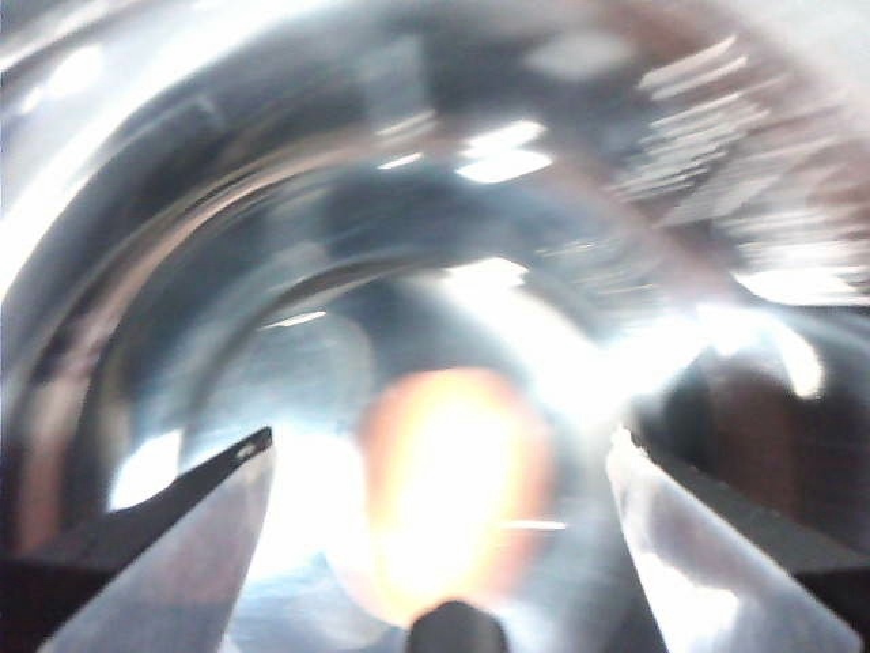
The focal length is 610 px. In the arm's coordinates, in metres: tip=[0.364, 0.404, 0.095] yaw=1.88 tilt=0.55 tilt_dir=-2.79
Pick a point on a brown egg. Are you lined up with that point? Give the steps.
Brown egg: at (454, 445)
Where the gripper would land: (446, 441)
Gap right in the image: about 0.003 m
Gap up in the image: about -0.002 m
Image right, in the arm's axes = (cos(yaw), sin(yaw)) = (cos(1.88), sin(1.88)) = (-0.304, 0.953)
Image up, in the arm's axes = (-sin(yaw), cos(yaw)) = (-0.953, -0.304)
Move = gap right * image right + gap up * image up = 0.003 * (-0.304, 0.953) + (-0.002) * (-0.953, -0.304) = (0.001, 0.003) m
Goal = tip + move = (0.364, 0.404) + (0.001, 0.003) = (0.365, 0.407) m
Length of the move = sqrt(0.001^2 + 0.003^2) = 0.003 m
Lined up (within 0.02 m)? 0.003 < 0.02, so yes
